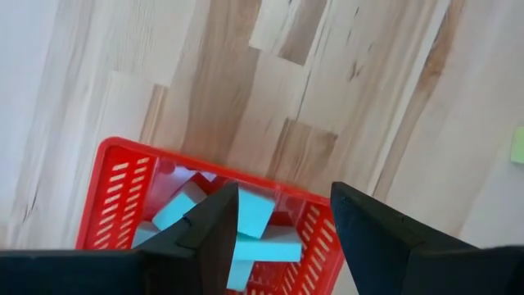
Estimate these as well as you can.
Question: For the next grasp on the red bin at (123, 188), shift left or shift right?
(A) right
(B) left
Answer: B

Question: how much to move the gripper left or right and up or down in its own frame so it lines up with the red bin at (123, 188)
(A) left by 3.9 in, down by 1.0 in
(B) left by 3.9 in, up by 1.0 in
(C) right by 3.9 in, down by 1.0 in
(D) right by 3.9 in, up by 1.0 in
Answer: A

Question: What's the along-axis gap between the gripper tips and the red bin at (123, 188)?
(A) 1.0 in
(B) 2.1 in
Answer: B

